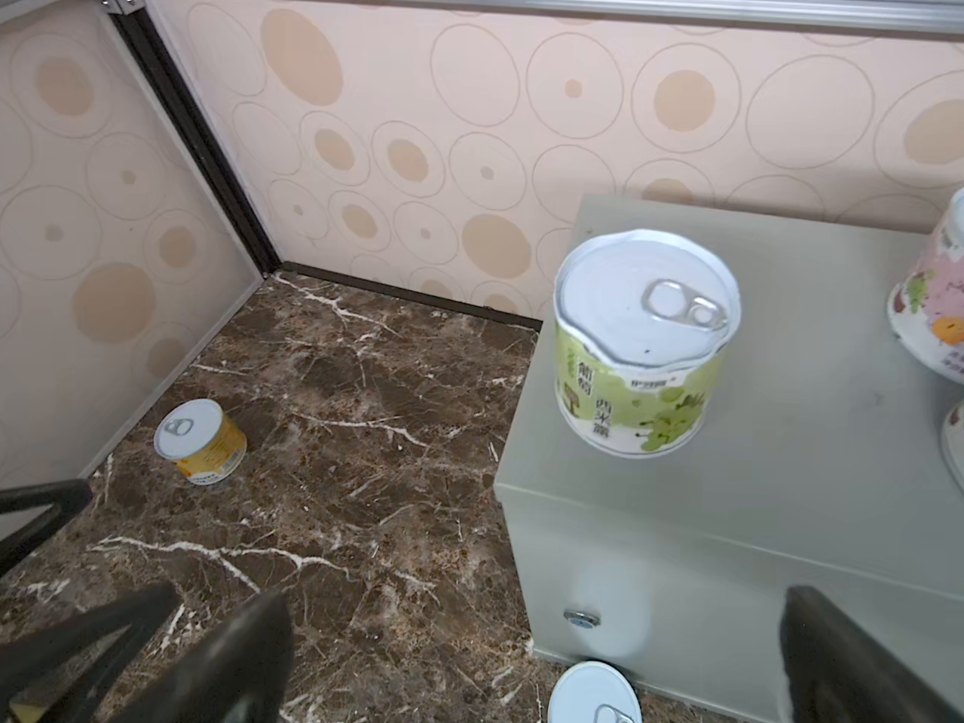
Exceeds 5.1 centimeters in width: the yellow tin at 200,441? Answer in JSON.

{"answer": true}

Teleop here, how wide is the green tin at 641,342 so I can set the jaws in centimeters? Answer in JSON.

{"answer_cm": 6.6}

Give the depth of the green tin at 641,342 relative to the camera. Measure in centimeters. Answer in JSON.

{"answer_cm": 19.2}

